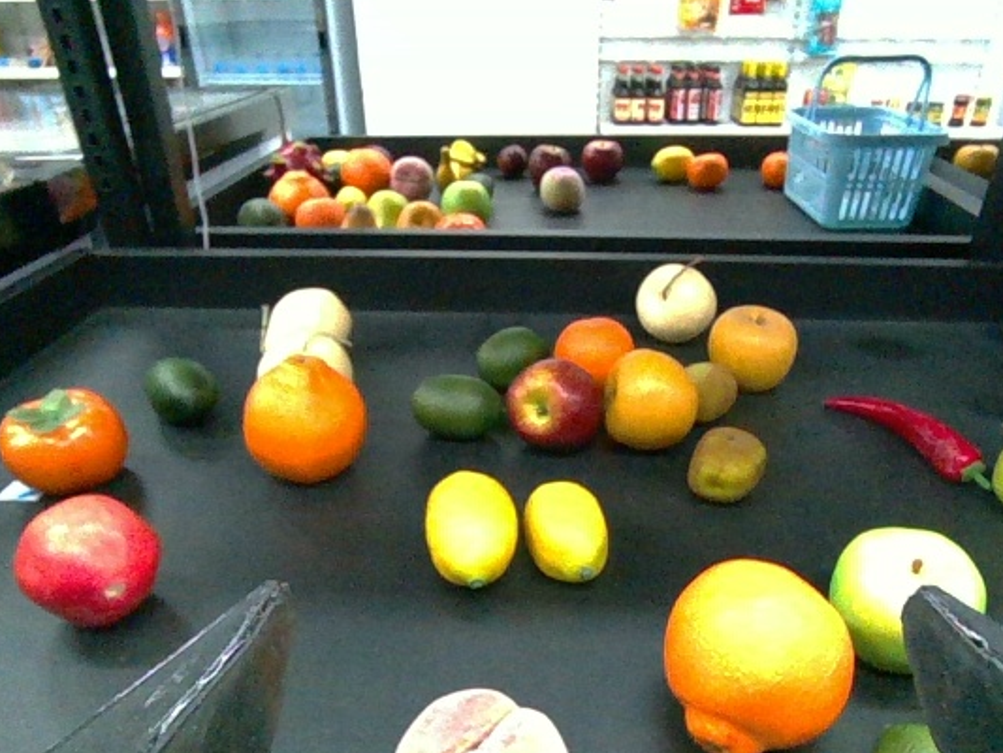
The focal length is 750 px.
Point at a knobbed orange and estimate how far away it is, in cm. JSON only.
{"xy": [757, 654], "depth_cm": 36.7}
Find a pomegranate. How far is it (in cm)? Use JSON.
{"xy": [89, 558], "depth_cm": 45.1}
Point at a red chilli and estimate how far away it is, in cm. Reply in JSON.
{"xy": [911, 437], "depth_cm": 68.2}
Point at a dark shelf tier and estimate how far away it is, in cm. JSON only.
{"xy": [345, 550], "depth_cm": 55.9}
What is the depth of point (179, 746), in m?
0.073
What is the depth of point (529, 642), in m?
0.479
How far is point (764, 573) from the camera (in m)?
0.401
